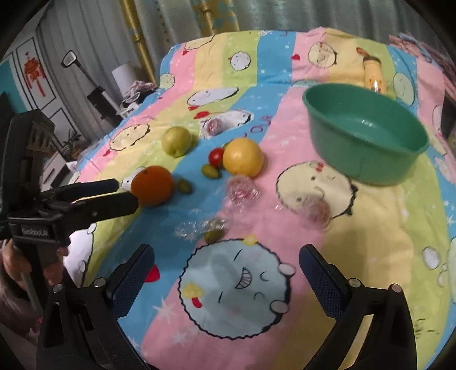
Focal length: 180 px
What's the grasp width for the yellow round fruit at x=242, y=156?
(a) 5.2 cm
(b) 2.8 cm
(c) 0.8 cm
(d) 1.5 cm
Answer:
a
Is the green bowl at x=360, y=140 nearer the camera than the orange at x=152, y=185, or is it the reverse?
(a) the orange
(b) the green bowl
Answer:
b
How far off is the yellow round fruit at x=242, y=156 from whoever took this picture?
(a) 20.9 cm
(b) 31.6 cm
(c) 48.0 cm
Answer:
a
